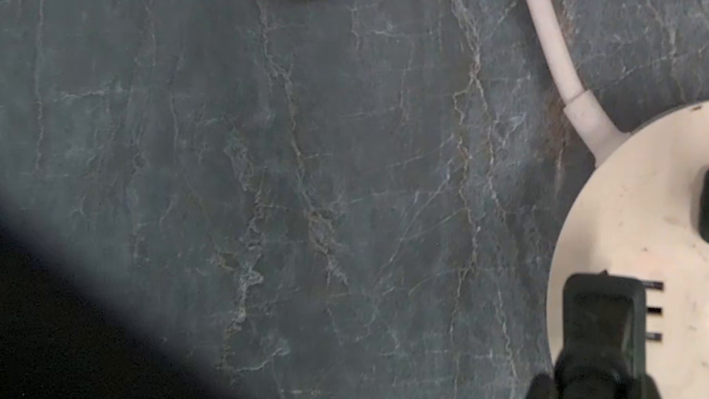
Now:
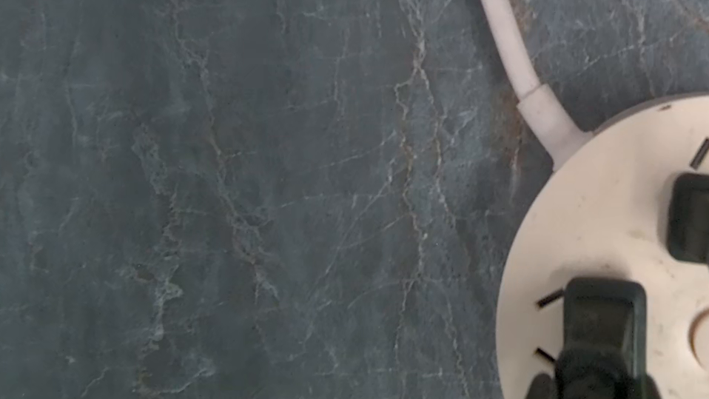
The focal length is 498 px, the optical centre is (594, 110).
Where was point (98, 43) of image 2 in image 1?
[198, 59]
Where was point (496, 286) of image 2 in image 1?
[542, 274]
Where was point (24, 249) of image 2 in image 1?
[129, 239]
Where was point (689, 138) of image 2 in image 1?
out of view
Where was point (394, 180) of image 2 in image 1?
[452, 178]
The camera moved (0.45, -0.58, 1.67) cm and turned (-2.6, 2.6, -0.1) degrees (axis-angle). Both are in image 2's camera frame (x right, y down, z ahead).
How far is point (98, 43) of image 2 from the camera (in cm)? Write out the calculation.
In image 1: (198, 59)
Lens distortion: small
With the camera's turn undone = (198, 59) rotated by (2.6, -2.6, 0.1) degrees = (157, 33)
Disparity in x = 157 - 98 = 59 px
Pixels from centre = 157 - 594 = -437 px
Depth = (focal length * move right - pixels from centre * move ahead) / disparity = (498 * 0.45 - (-437) * 1.67) / 59 = (224.1 - (-729.79)) / 59 = 953.89 / 59 = 16.2 cm
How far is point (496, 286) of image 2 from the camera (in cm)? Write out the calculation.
In image 1: (542, 274)
Lens distortion: small, but non-square pixels can throw off triangulation
Depth by eye: about 15.0 cm
